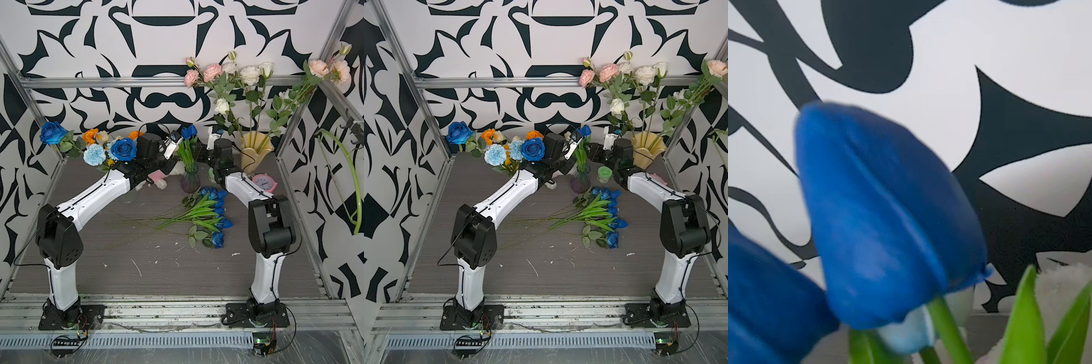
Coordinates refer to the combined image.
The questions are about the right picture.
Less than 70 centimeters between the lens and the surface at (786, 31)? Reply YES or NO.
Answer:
YES
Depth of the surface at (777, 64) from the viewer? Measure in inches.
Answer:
15.5 inches
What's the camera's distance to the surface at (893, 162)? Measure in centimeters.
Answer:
8.3 centimeters
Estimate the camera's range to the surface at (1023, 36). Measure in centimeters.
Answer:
25.6 centimeters
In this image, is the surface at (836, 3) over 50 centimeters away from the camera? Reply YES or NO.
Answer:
NO
